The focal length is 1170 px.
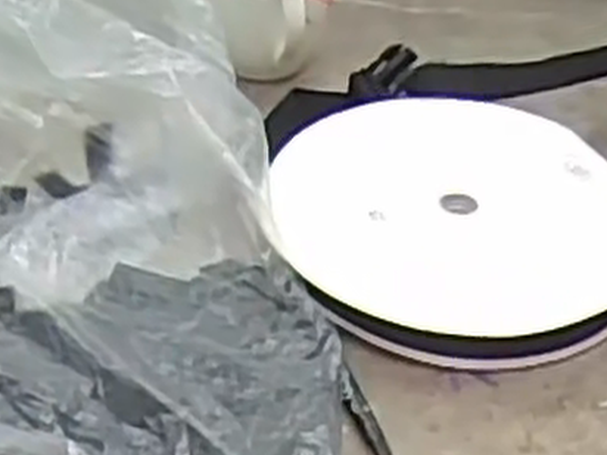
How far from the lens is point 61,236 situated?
582 mm

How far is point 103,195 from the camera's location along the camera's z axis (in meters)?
0.61

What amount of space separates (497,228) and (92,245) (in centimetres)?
20.7

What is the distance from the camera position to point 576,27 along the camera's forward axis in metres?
0.82

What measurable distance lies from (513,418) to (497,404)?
11 millimetres

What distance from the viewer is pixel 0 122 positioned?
23.82 inches

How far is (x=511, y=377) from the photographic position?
536 millimetres

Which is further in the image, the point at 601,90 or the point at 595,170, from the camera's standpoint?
the point at 601,90

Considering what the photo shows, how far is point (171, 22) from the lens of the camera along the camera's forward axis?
25.74 inches

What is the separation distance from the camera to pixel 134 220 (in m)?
0.60

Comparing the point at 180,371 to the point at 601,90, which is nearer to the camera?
the point at 180,371

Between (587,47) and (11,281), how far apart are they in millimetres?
433

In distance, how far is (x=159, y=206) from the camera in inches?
24.00

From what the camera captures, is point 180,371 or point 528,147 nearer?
point 180,371

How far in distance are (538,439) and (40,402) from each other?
214 millimetres

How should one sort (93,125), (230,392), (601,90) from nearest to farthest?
(230,392) → (93,125) → (601,90)

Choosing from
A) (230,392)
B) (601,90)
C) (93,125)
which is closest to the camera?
(230,392)

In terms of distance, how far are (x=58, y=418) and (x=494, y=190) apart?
0.26m

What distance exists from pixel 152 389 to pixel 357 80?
0.954 ft

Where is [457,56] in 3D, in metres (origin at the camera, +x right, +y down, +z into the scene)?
(0.098, -0.108, 0.751)

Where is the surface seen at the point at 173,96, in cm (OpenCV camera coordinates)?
(-6.2, -6.2, 55.1)

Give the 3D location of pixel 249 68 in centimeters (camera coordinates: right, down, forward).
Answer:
(-3.4, -9.9, 72.9)

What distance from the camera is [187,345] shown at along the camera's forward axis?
52.3cm
